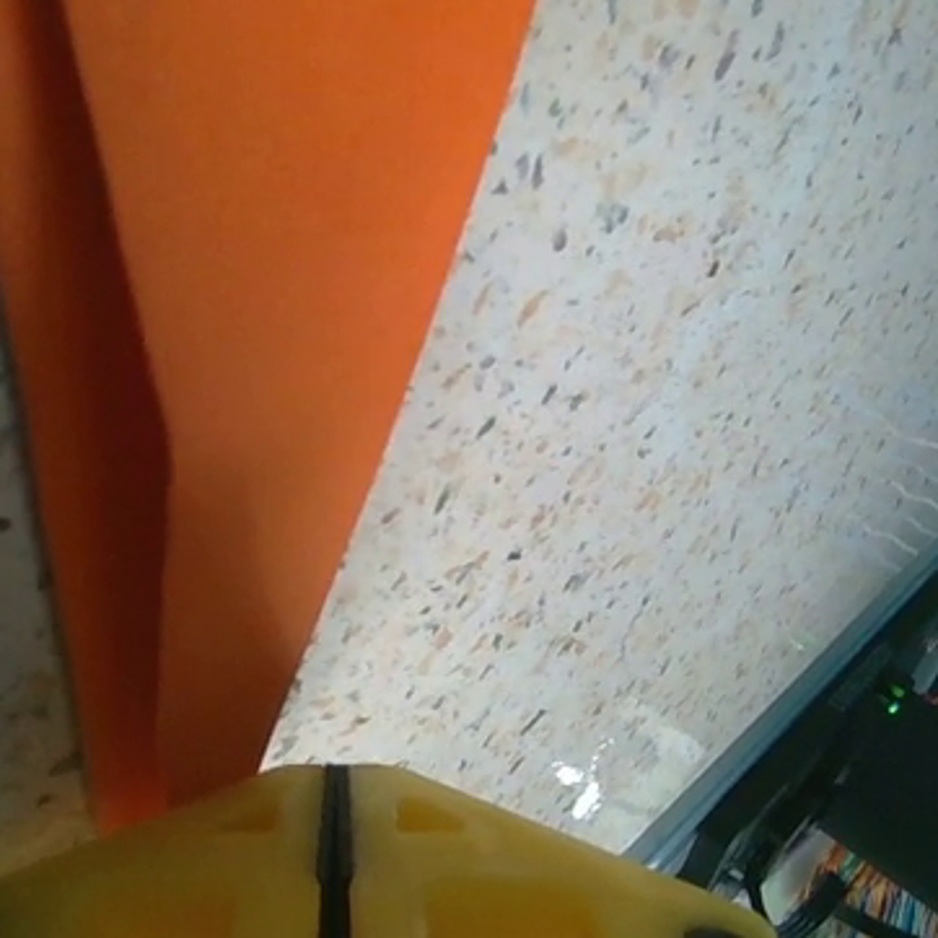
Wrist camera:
1. Report fingertip-to-orange paper near (237, 37) range. Answer in mm. Format: JSON
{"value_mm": 68}
